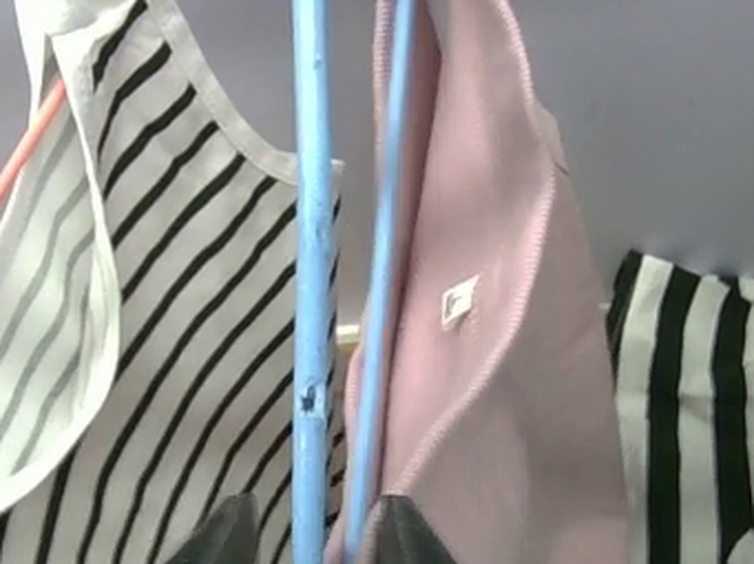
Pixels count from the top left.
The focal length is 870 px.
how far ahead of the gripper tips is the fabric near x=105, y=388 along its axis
9.9 cm
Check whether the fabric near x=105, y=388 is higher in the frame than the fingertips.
yes
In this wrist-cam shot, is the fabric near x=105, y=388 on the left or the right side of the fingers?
left
